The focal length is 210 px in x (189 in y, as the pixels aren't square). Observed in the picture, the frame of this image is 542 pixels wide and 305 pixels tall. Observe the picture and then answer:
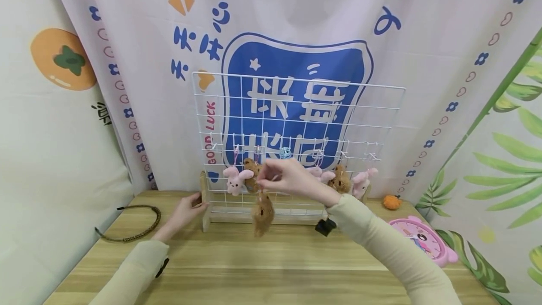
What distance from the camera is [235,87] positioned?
0.560m

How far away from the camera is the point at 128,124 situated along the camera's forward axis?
646 mm

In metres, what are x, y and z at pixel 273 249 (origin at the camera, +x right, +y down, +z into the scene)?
(0.008, 0.297, 0.571)

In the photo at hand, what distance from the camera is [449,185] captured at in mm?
643

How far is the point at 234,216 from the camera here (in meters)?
0.638

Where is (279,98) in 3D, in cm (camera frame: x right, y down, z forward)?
(2.3, -16.6, 57.2)

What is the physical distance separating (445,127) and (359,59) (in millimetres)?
364

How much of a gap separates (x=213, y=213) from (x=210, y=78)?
0.433 m

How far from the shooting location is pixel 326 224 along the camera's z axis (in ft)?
1.180

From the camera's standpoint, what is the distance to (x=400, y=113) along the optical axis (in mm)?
587

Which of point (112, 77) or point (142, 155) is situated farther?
point (142, 155)

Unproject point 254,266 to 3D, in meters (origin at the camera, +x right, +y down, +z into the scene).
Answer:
(-0.040, 0.316, 0.517)

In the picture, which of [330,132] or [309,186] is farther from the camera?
[330,132]

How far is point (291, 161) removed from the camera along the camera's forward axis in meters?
0.373

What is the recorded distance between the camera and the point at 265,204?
16.71 inches

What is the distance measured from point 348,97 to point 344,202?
364 millimetres

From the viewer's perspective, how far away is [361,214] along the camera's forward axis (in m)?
0.328

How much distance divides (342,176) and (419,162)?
15.32 inches

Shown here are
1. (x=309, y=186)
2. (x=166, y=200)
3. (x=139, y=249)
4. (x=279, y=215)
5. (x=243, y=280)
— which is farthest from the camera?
(x=166, y=200)

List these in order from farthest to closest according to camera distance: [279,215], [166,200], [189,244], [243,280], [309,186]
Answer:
[166,200] > [279,215] > [189,244] > [243,280] > [309,186]

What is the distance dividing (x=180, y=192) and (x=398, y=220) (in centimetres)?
75.6

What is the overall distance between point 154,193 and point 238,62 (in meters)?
0.577

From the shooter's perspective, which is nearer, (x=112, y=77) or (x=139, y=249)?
(x=139, y=249)
